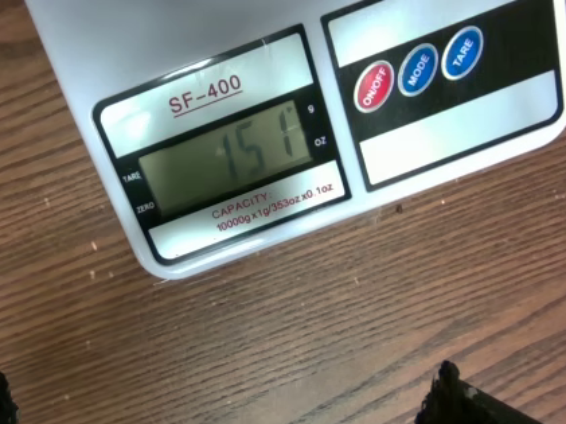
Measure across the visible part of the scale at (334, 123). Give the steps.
Actual size ≈ 15.2 cm
Edge pixels: (85, 139), (551, 139)
Apparent size = 551 − 85 = 466 px
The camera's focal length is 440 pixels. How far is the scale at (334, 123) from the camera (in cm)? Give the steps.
Depth = focal length × actual size / apparent size = 440 × 15.2 / 466 = 14.4 cm
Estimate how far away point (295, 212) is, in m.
0.14
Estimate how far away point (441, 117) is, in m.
0.14
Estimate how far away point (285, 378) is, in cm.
17.2
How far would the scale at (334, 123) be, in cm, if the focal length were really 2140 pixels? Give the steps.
Depth = focal length × actual size / apparent size = 2140 × 15.2 / 466 = 69.8 cm
